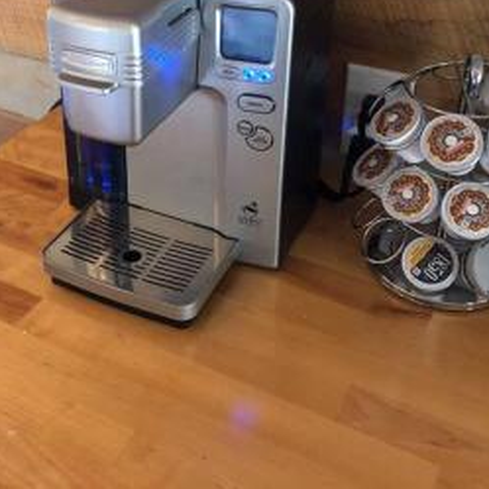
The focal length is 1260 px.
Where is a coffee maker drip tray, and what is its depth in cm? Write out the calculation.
Pixel: (140, 260)
Opposite edges: (48, 246), (224, 273)
Size in the image = √((224 - 48)² + (273 - 246)²) = 178 px
True size ≈ 15.7 cm
Depth = focal length × true size / size in the image = 1260 × 15.7 / 178 = 111.1 cm
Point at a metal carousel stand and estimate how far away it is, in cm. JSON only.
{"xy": [484, 110], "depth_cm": 110.2}
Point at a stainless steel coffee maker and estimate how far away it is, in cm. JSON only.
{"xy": [185, 107], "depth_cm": 109.3}
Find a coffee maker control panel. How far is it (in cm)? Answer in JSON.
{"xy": [250, 108], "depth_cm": 106.3}
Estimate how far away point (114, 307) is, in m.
1.09
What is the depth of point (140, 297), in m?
1.07
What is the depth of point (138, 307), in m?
1.07
